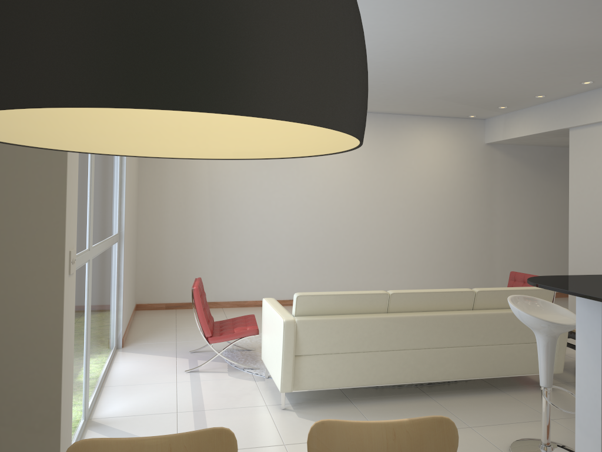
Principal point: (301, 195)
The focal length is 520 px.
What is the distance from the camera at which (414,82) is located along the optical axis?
6591 millimetres

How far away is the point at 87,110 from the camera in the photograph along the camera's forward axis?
1.00 meters

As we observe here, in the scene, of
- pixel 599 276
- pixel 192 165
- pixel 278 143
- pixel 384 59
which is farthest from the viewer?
pixel 192 165

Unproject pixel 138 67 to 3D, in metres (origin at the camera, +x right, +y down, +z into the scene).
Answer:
(-0.16, -0.12, 0.51)

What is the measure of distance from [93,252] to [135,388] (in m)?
1.38

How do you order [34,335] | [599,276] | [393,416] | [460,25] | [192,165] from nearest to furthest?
1. [34,335]
2. [599,276]
3. [393,416]
4. [460,25]
5. [192,165]

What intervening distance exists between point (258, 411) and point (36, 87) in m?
3.97

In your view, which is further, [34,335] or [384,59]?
[384,59]

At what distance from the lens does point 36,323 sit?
2.16 metres

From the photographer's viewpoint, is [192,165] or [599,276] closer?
[599,276]

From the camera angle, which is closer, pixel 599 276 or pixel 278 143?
pixel 278 143

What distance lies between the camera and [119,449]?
5.26ft

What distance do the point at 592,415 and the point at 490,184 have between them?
6.70 m

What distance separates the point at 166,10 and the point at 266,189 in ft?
25.6

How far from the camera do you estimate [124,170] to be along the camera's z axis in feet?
19.0

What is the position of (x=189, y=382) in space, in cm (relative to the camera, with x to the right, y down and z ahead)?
(-101, 169, 470)

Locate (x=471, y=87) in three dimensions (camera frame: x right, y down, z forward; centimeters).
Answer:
(225, -141, 686)

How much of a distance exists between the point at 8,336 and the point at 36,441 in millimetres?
450

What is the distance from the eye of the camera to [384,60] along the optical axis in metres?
5.65

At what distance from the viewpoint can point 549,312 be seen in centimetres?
356

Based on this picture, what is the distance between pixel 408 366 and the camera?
4287 millimetres

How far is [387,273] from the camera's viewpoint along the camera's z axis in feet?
28.8

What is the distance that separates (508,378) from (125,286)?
4.21 m
